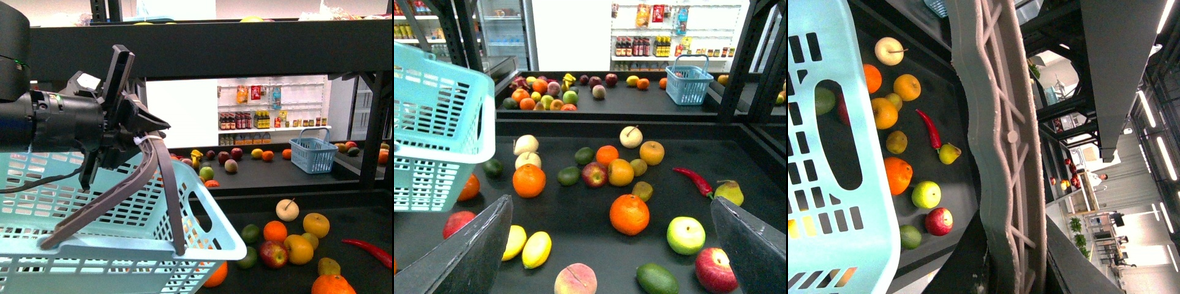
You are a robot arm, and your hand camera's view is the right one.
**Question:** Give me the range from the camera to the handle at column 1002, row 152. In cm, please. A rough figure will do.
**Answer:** 7 cm

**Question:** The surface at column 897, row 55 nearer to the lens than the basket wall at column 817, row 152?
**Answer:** no

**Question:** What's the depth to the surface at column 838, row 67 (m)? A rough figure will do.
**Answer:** 0.21 m

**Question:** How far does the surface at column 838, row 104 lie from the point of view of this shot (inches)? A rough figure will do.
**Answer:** 21 in

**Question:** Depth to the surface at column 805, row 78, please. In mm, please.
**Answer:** 214 mm

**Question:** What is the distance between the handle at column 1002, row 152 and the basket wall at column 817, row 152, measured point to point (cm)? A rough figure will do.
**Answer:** 23 cm

